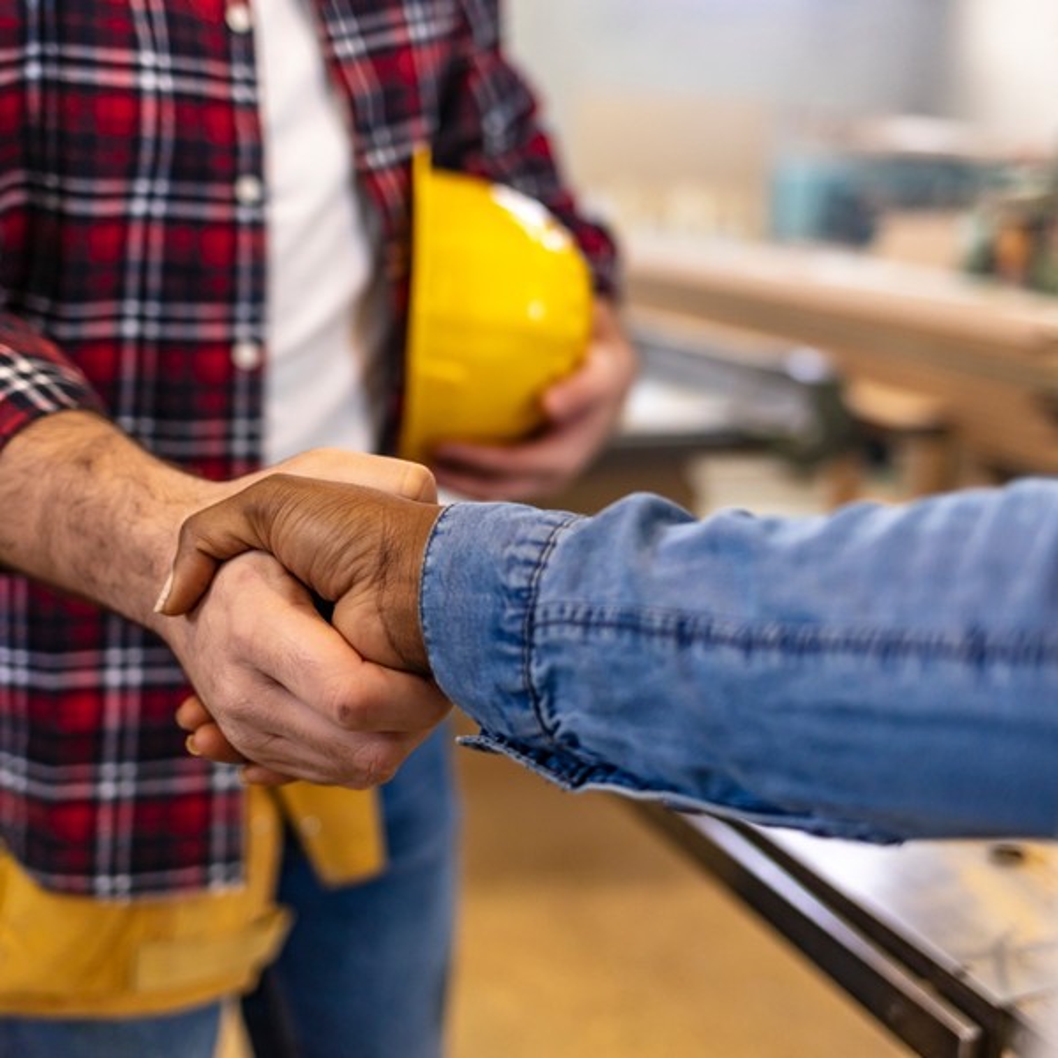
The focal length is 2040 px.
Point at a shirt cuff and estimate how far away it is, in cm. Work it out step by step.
Location: (487, 609)
Endpoints: (487, 503), (487, 729)
Apparent size = 729 - 503 = 226 px
Actual size ~ 9.5 cm
Depth = focal length * actual size / apparent size = 2040 * 9.5 / 226 = 85.8 cm
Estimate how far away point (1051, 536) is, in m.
0.742
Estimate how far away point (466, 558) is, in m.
0.866
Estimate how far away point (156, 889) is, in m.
1.195
